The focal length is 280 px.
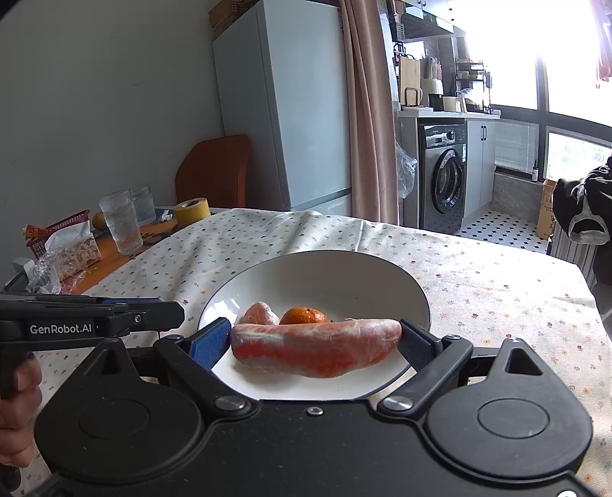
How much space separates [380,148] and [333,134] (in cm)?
23.6

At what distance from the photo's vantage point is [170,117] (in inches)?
44.65

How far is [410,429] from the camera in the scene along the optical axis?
1.87 inches

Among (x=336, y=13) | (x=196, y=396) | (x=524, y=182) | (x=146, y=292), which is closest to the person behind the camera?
(x=196, y=396)

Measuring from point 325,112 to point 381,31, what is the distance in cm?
49.1

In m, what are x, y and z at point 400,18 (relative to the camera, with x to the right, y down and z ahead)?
(0.526, -1.422, 1.236)

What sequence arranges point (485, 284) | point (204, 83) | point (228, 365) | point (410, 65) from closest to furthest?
point (228, 365), point (485, 284), point (204, 83), point (410, 65)

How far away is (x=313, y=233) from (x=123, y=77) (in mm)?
1263

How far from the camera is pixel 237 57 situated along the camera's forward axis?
976mm

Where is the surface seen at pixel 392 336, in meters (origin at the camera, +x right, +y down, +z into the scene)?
(0.033, 0.035, 0.113)

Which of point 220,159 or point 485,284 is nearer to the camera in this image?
point 485,284

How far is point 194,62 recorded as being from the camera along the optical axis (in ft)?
3.584

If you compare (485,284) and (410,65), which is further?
(410,65)

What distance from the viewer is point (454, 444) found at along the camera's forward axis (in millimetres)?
40

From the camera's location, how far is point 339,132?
1.118 m

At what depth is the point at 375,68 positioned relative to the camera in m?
1.032

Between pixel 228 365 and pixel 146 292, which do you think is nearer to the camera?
pixel 228 365

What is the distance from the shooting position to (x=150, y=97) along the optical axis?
3.392 ft

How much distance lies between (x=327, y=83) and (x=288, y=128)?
0.272 meters

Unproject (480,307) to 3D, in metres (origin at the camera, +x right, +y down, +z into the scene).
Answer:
(0.177, 0.058, 0.263)

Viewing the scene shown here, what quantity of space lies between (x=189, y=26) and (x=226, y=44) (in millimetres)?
289

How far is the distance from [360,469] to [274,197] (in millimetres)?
1130

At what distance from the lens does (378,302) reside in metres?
0.279
